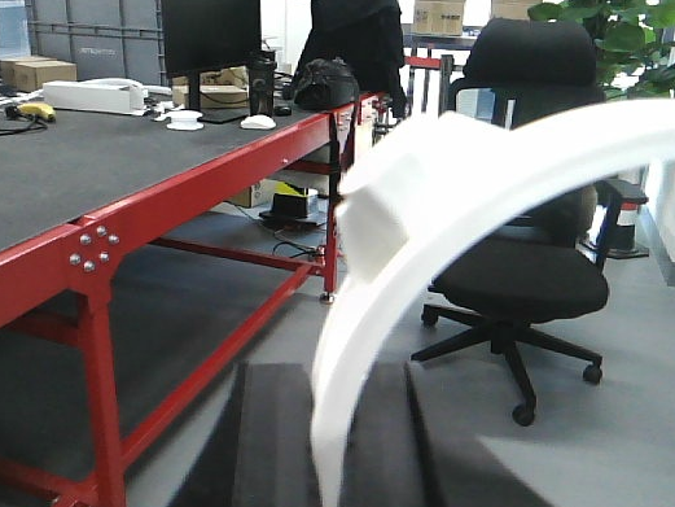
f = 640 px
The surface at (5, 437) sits 1.71 m from the camera.
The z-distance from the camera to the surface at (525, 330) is 2.07 m.
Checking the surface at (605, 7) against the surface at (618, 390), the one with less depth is the surface at (618, 390).
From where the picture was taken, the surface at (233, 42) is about 1.98 m away.
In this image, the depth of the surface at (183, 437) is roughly 1.74 m.
